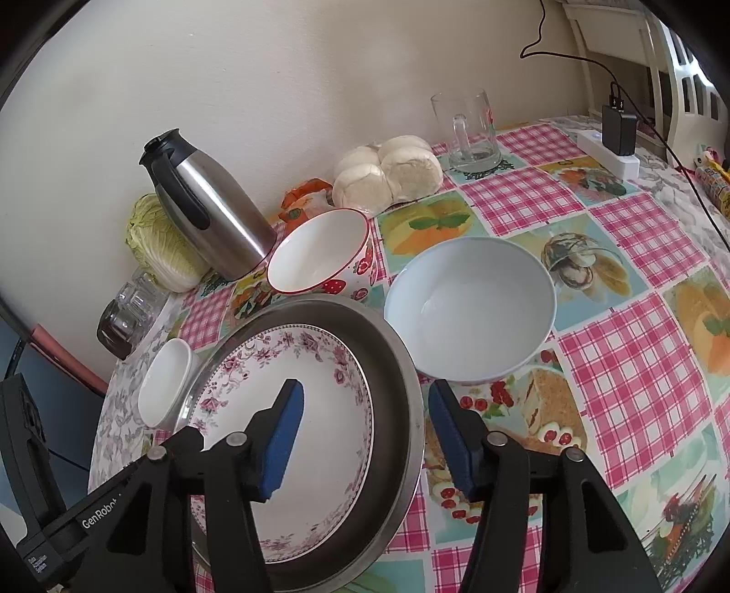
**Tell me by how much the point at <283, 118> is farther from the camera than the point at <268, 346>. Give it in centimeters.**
18.6 centimetres.

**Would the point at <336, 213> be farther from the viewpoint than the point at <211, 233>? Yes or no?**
No.

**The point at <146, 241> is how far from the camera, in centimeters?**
37.6 centimetres.

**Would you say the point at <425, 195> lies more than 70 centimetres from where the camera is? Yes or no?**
No.

